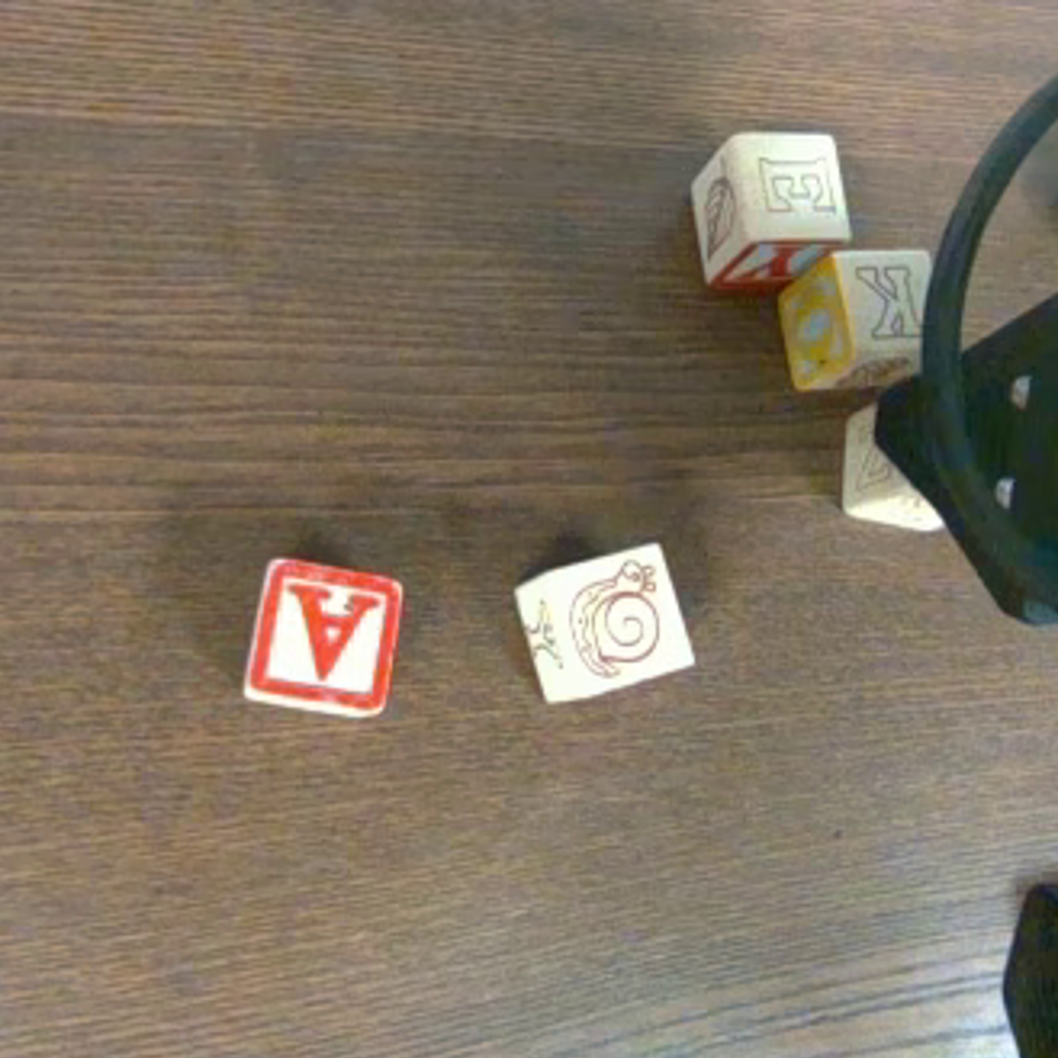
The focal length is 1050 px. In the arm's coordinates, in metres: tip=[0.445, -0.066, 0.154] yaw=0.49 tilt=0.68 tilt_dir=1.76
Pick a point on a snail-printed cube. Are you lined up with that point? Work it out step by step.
Snail-printed cube: at (606, 628)
Going straight down, the gripper lands at: (338, 844)
Offset right in the picture ≈ 0.058 m
Offset up in the picture ≈ 0.051 m
Picture right, in the arm's axes = (cos(yaw), sin(yaw)) = (cos(0.49), sin(0.49)) = (0.882, 0.471)
Picture up, in the arm's axes = (-sin(yaw), cos(yaw)) = (-0.471, 0.882)
Move = offset right × picture right + offset up × picture up = 0.058 × (0.882, 0.471) + 0.051 × (-0.471, 0.882) = (0.027, 0.072) m
Goal = tip + move = (0.445, -0.066) + (0.027, 0.072) = (0.472, 0.006) m
Distance to move = √(0.027² + 0.072²) = 0.077 m
Lined up (within 0.02 m)? 0.077 ≥ 0.02, so no
